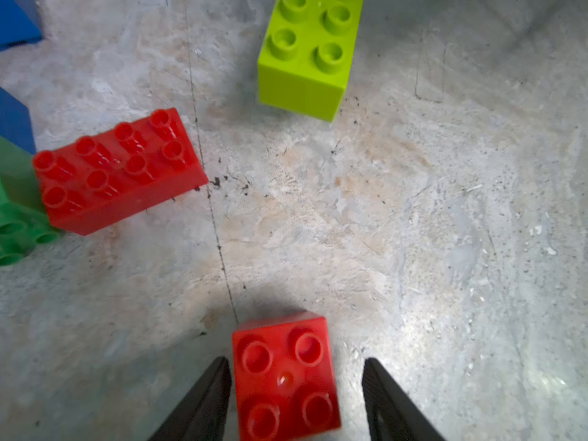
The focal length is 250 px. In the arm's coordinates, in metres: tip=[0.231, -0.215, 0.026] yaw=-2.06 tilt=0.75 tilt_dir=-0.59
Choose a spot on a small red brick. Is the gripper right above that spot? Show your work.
Small red brick: pixel (286, 378)
Spot straight below the gripper: (296, 364)
Gap right in the image: about -0.004 m
Gap up in the image: about 0.000 m
Image right, in the arm's axes = (cos(yaw), sin(yaw)) = (cos(-2.06), sin(-2.06)) = (-0.470, -0.883)
Image up, in the arm's axes = (-sin(yaw), cos(yaw)) = (0.883, -0.470)
Move = gap right * image right + gap up * image up = -0.004 * (-0.470, -0.883) + 0.000 * (0.883, -0.470) = (0.002, 0.004) m
Target = tip + move = (0.231, -0.215) + (0.002, 0.004) = (0.233, -0.211) m
Length of the move = sqrt(0.002^2 + 0.004^2) = 0.004 m
Lined up (within 0.02 m)? 0.004 < 0.02, so yes
